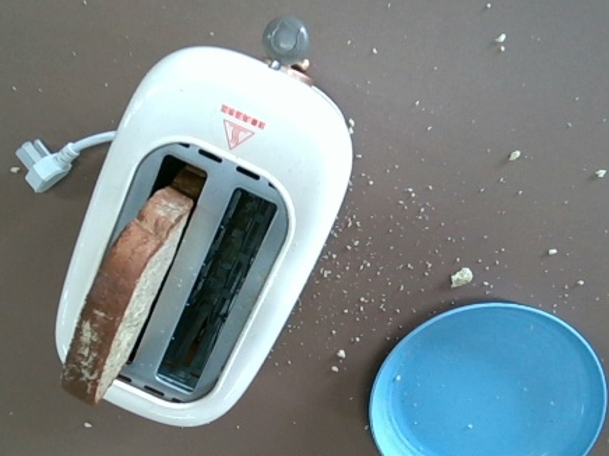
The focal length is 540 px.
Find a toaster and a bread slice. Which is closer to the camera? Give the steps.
Toaster: at (247, 122), depth ≈ 27.4 cm
Bread slice: at (136, 264), depth ≈ 23.8 cm
Comparison: 23.8 < 27.4
Closer: bread slice
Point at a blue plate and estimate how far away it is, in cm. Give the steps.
Position in the image: (489, 396)
Edges: (370, 403), (606, 403)
Size in pixels = 606 - 370 = 236 px
Actual size ≈ 19.7 cm
Distance from the camera = focal length * actual size / size in pixels = 540 * 19.7 / 236 = 45.1 cm
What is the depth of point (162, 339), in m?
0.324
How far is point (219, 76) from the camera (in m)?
0.270
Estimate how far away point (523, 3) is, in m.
0.385
